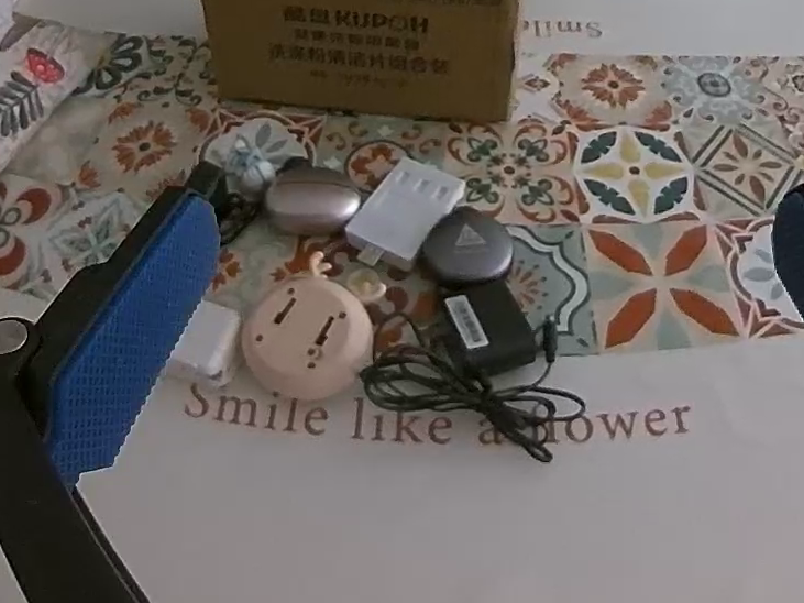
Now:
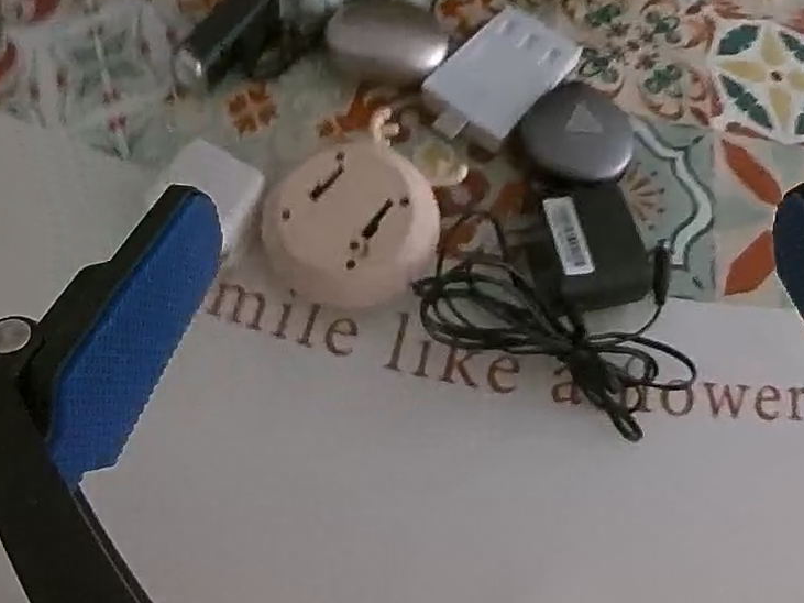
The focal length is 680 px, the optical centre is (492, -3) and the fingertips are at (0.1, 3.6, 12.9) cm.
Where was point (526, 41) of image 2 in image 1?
[419, 185]
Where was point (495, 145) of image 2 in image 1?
[408, 266]
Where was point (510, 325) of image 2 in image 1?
[435, 390]
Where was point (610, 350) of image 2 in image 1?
[513, 399]
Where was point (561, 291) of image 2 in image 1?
[467, 361]
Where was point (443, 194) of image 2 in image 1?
[372, 307]
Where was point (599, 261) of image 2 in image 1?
[493, 337]
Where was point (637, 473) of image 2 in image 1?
[554, 488]
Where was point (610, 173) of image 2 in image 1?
[496, 272]
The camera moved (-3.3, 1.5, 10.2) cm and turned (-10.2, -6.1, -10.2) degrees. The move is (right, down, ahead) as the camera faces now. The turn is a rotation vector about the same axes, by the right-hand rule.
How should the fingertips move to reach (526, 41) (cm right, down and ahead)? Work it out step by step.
Match in image 1: (419, 185)
Lens distortion: too large to triangulate
Depth by eye ≈ 35.1 cm
Right of the camera = (x − centre x) × depth ÷ focal length = (526 − 492) × 35.1 ÷ 680 = 1.8 cm
Down from the camera = (y − centre y) × depth ÷ focal length = (41 − (-3)) × 35.1 ÷ 680 = 2.3 cm
Offset = (right, down, depth) − fingertips = (1.8, 2.3, 35.1) − (0.1, 3.6, 12.9) = (1.7, -1.3, 22.2) cm
Would the fingertips close on that exact spot? no
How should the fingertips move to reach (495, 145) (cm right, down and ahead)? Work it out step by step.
Match in image 1: (408, 266)
Lens distortion: too large to triangulate
Depth by eye ≈ 31.1 cm
Right of the camera = (x − centre x) × depth ÷ focal length = (495 − 492) × 31.1 ÷ 680 = 0.1 cm
Down from the camera = (y − centre y) × depth ÷ focal length = (145 − (-3)) × 31.1 ÷ 680 = 6.8 cm
Offset = (right, down, depth) − fingertips = (0.1, 6.8, 31.1) − (0.1, 3.6, 12.9) = (0.0, 3.2, 18.2) cm
Would the fingertips close on that exact spot? no
